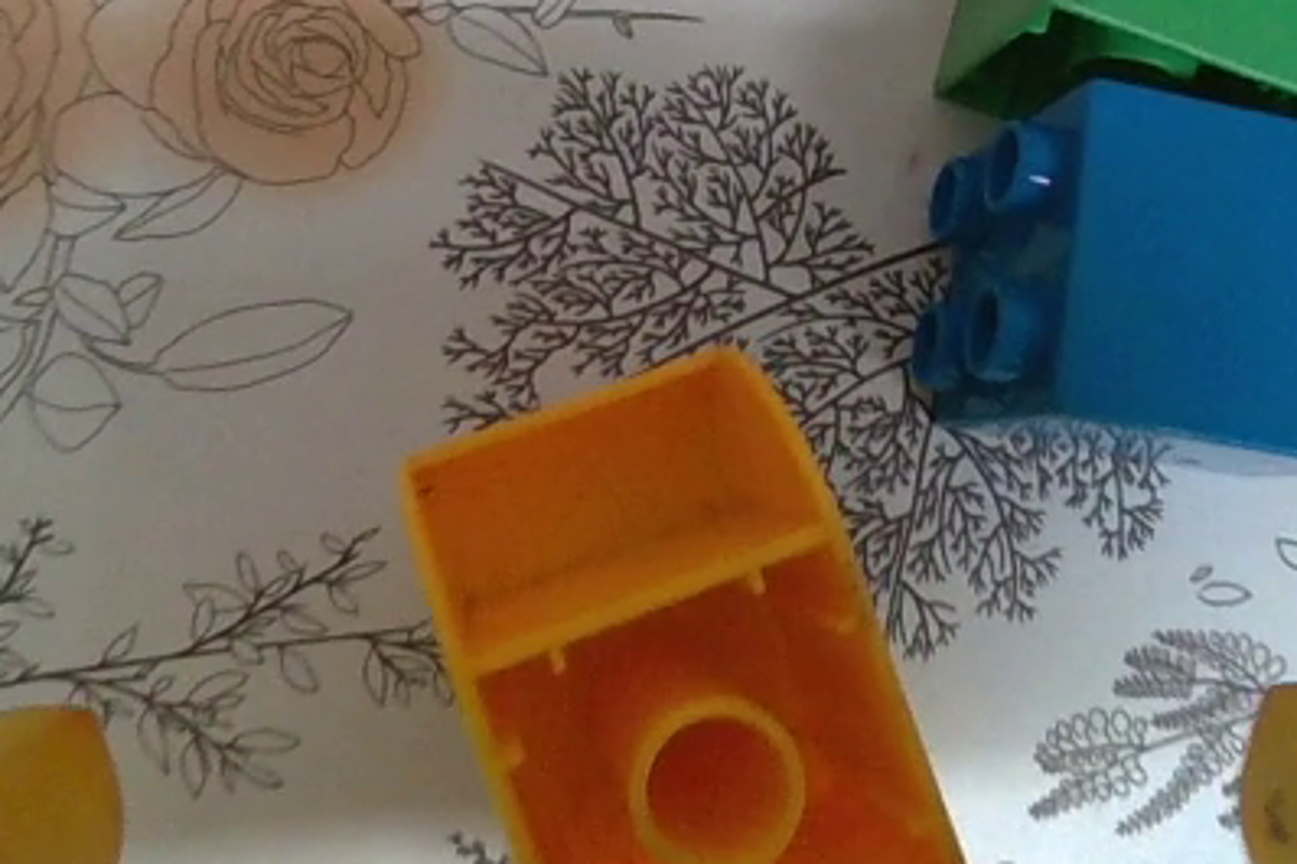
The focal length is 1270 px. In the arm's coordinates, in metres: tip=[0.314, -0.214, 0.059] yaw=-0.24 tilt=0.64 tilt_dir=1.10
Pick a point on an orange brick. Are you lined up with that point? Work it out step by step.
Orange brick: pixel (692, 767)
Spot straight below the gripper: (673, 756)
Error right in the picture ≈ 0.003 m
Error up in the picture ≈ -0.002 m
Picture right, in the arm's axes = (cos(yaw), sin(yaw)) = (cos(-0.24), sin(-0.24)) = (0.971, -0.238)
Picture up, in the arm's axes = (-sin(yaw), cos(yaw)) = (0.238, 0.971)
Move = error right × picture right + error up × picture up = 0.003 × (0.971, -0.238) + (-0.002) × (0.238, 0.971) = (0.002, -0.003) m
New position = tip + move = (0.314, -0.214) + (0.002, -0.003) = (0.316, -0.217) m
Distance to move = √(0.002² + (-0.003)²) = 0.004 m
Lined up (within 0.02 m)? 0.004 < 0.02, so yes
